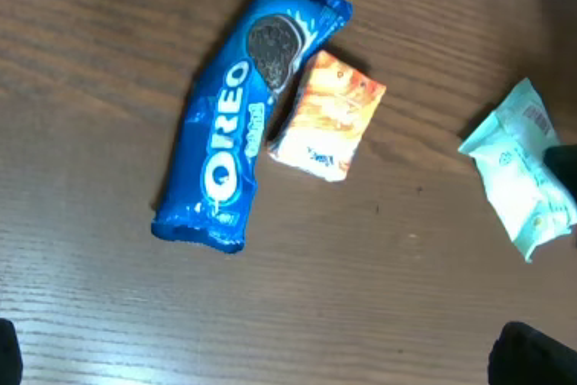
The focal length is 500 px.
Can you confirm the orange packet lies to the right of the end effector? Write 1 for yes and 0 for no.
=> 1
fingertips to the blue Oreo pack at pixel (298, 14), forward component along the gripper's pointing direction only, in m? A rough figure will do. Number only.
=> 0.25
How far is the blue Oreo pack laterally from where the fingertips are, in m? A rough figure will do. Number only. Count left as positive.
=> -0.03
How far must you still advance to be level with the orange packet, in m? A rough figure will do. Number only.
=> 0.23
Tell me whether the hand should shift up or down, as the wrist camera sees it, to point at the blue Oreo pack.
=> up
